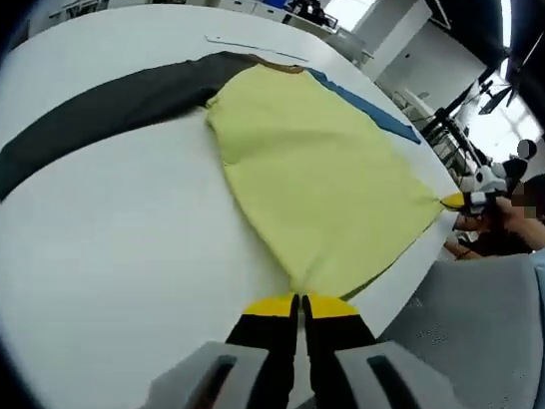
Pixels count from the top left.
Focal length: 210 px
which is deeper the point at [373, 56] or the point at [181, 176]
point at [373, 56]
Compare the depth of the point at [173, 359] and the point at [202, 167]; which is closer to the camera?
point at [173, 359]
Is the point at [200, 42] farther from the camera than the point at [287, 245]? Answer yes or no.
Yes
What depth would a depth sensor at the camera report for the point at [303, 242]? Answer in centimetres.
15.9
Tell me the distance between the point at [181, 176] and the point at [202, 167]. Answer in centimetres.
2.1
